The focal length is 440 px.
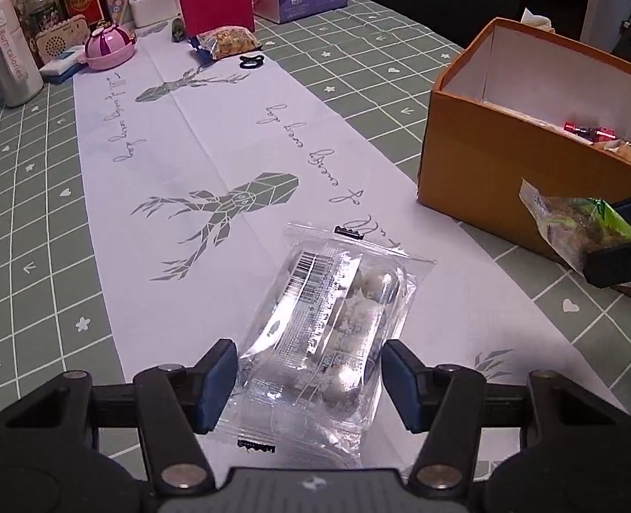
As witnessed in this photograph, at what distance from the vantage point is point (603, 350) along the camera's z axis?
0.274 meters

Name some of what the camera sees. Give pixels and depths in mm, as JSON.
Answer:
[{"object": "orange box", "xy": [480, 160], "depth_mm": 310}]

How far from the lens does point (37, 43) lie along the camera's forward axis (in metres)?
0.648

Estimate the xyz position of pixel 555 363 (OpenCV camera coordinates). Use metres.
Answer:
(0.173, 0.078, 0.273)

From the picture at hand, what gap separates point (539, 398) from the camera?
0.271ft

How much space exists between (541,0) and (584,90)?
309.1cm

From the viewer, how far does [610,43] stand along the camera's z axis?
1814 mm

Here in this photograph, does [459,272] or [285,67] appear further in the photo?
[285,67]

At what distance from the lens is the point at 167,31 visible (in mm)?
707

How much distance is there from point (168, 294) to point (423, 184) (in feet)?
0.759

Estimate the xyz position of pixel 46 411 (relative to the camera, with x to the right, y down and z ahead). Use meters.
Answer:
(-0.059, 0.034, 0.078)

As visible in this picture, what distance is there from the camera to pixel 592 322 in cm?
29.0

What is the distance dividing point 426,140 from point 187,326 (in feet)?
0.767

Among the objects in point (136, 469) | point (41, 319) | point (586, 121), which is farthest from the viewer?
point (586, 121)

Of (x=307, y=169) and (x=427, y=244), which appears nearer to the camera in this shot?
(x=427, y=244)

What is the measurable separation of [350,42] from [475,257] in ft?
1.422

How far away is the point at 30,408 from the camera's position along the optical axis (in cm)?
7.4

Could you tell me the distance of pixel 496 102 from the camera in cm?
47.4
